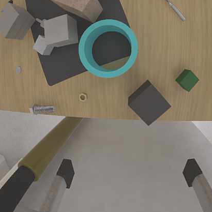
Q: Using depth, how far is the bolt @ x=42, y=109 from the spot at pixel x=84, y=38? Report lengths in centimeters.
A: Approximately 18.3 centimeters.
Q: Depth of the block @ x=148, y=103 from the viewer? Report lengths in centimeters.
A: Around 21.7 centimeters.
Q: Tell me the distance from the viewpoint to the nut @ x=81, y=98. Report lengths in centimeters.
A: About 28.5 centimeters.
